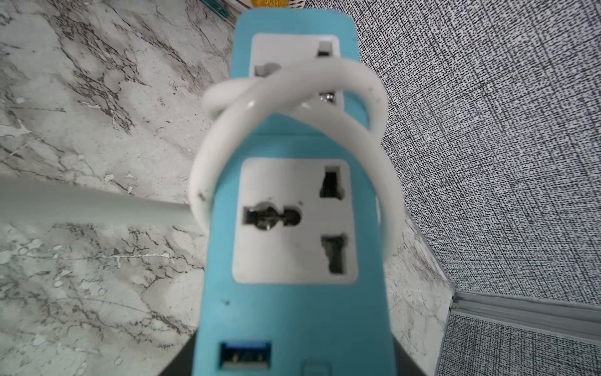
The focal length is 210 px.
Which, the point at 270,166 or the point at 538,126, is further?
the point at 538,126

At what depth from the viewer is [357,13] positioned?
0.335 m

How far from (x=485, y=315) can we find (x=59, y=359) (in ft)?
2.063

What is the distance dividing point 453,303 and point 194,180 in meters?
0.586

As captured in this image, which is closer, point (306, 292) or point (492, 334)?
point (306, 292)

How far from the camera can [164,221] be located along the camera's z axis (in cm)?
21.6

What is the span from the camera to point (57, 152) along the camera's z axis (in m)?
0.187

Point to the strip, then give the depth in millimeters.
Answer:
[293,309], 59 millimeters

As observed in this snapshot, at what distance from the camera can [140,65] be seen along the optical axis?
243 millimetres

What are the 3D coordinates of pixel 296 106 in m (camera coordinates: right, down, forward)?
(0.001, -0.024, 0.069)

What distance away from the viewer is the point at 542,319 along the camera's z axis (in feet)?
1.171

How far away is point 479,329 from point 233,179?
24.20 inches

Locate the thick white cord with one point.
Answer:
(293, 91)

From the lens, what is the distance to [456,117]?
0.313 meters

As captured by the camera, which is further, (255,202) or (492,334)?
(492,334)

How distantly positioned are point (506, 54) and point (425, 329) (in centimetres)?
43.6

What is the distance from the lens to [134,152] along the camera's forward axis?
0.218m

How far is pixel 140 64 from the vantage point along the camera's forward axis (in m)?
0.243

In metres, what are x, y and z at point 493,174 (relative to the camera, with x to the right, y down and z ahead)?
(0.301, -0.011, 0.315)
